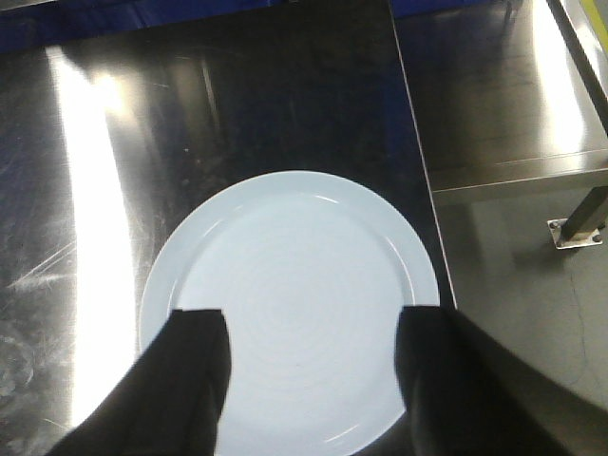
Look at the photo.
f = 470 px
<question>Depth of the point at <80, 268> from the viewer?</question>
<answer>0.345 metres.</answer>
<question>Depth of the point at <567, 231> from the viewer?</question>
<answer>1.016 metres.</answer>
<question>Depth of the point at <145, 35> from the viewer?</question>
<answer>0.461 metres.</answer>
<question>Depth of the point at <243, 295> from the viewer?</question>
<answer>0.312 metres.</answer>
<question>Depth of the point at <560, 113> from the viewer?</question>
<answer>0.843 metres.</answer>
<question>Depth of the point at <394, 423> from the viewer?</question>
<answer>0.256 metres.</answer>
